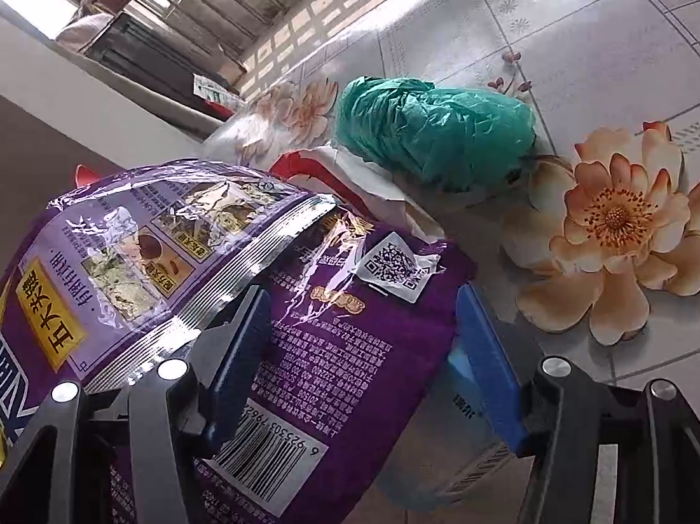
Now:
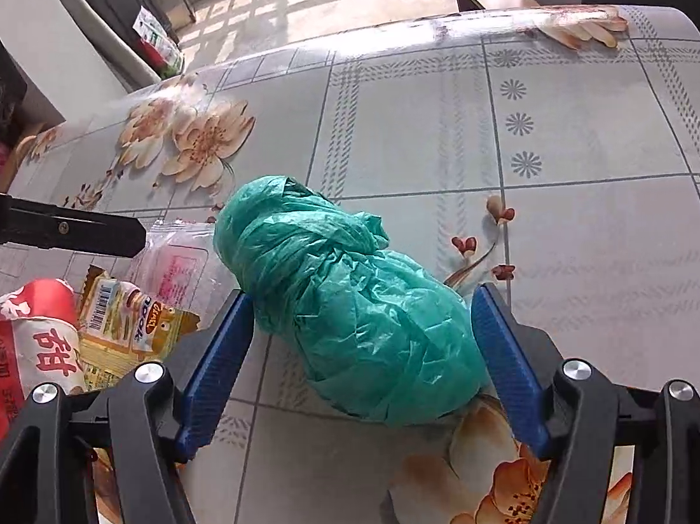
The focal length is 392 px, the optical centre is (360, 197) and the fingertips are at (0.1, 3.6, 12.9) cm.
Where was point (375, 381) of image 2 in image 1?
[451, 143]
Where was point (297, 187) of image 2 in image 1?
[372, 78]
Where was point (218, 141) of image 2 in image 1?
[317, 107]
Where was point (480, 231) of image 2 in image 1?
[503, 73]
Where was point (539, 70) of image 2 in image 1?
out of view
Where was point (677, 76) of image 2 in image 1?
out of view
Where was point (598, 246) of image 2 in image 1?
[581, 49]
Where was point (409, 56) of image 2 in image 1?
out of view
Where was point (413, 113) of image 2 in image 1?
[440, 30]
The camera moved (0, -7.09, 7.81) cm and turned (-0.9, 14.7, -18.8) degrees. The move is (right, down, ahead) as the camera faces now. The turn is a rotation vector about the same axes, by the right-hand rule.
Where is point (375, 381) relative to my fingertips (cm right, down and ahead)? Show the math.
Match in image 1: (451, 143)
Lens distortion: significant, but it mostly cancels in the depth
Without the rotation = (451, 143) rotated by (0.9, -14.7, 18.8) degrees = (364, 154)
Parallax in y = 154 - 381 = -227 px
Pixels from centre = 154 - 197 = -43 px
Depth = (focal length × move down - pixels from centre × move ahead) / parallax = (392 × (-7.09) - (-43) × 7.81) / (-227) = (-2779.28 - (-335.83)) / (-227) = -2443.45 / (-227) = 10.8 cm
Right of the camera ≈ 0.5 cm
Down from the camera ≈ 5.6 cm
Offset = (right, down, depth) - fingertips = (0.5, 5.6, 10.8) - (0.1, 3.6, 12.9) = (0.4, 2.0, -2.1) cm
Between the fingers? maybe
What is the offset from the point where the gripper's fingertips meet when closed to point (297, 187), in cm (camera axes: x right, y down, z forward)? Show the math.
Match in image 1: (372, 78)
Lens distortion: small
Without the rotation = (372, 78) rotated by (0.9, -14.7, 18.8) degrees = (312, 64)
Parallax in y = 64 - 187 = -123 px
Pixels from centre = 64 - 197 = -133 px
Depth = (focal length × move down - pixels from centre × move ahead) / parallax = (392 × (-7.09) - (-133) × 7.81) / (-123) = (-2779.28 - (-1038.73)) / (-123) = -1740.55 / (-123) = 14.2 cm
Right of the camera = (x - centre x) × depth / focal length = (297 - 360) × 14.2 / 392 = -2.3 cm
Down from the camera = (y - centre y) × depth / focal length = (187 - 197) × 14.2 / 392 = -0.4 cm
Offset = (right, down, depth) - fingertips = (-2.3, -0.4, 14.2) - (0.1, 3.6, 12.9) = (-2.4, -4.0, 1.3) cm
Between the fingers? no
